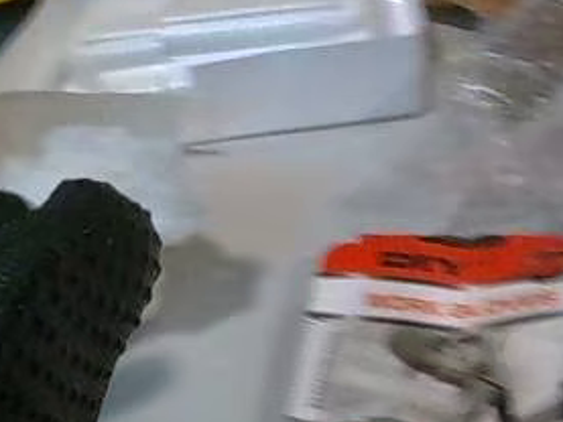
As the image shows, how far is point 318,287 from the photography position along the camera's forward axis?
198 mm

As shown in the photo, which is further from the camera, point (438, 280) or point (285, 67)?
point (285, 67)

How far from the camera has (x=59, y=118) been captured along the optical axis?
0.281 m

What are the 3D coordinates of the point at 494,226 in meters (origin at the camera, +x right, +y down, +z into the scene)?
(0.058, 0.004, 0.218)

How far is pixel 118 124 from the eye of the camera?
276 millimetres

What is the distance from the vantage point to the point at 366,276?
19.9 centimetres

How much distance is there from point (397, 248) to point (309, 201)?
0.165 ft

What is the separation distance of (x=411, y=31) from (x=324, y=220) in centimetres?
7.0

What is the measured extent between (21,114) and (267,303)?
11.9 cm

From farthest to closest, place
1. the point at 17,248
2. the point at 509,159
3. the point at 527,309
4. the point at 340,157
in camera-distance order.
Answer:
the point at 340,157 > the point at 509,159 > the point at 527,309 > the point at 17,248

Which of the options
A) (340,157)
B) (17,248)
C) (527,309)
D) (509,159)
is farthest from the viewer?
(340,157)

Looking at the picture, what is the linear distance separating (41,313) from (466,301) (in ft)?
0.436

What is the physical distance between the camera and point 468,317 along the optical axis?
0.187m

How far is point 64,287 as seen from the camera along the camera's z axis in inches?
3.12

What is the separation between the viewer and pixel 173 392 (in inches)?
7.97

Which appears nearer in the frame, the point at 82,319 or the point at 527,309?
the point at 82,319

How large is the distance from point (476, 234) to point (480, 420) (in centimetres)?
6.8

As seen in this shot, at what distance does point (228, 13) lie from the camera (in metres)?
0.287

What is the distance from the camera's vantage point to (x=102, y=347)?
8.9 centimetres

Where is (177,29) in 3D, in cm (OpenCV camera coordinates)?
(-3.6, -6.4, 28.8)

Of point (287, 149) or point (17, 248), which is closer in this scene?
point (17, 248)

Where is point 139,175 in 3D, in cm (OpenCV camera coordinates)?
(-3.4, -0.9, 20.4)

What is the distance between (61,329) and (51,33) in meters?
0.255
